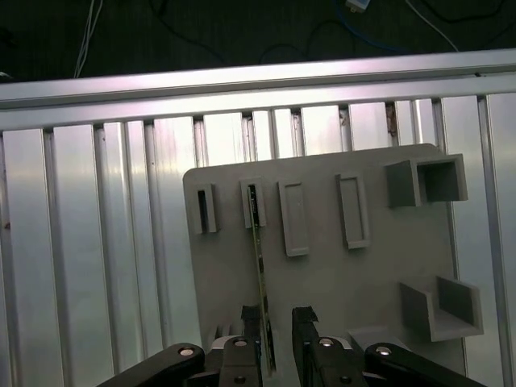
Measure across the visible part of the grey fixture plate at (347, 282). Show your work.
True size ≈ 20.6 cm
Edge pixels: (195, 284), (451, 257)
Apparent size = √((451 − 195)² + (284 − 257)²) = 257 px
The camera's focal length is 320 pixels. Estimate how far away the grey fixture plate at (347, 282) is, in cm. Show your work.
Distance = focal length × true size / apparent size = 320 × 20.6 / 257 = 25.6 cm
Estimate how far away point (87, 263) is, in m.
0.251
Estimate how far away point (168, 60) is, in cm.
107.0
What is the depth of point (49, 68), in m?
1.063
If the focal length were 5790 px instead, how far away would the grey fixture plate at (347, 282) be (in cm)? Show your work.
Distance = focal length × true size / apparent size = 5790 × 20.6 / 257 = 464.1 cm
